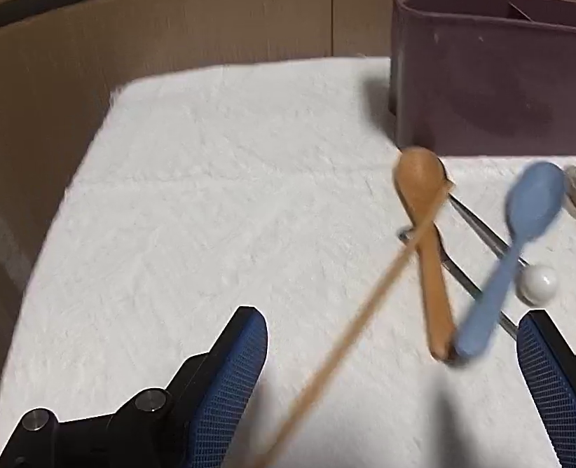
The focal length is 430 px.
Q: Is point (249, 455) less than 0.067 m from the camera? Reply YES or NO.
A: NO.
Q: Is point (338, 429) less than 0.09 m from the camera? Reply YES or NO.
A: NO.
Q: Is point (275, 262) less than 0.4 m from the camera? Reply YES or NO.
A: YES.
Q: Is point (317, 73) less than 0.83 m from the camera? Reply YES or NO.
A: YES.
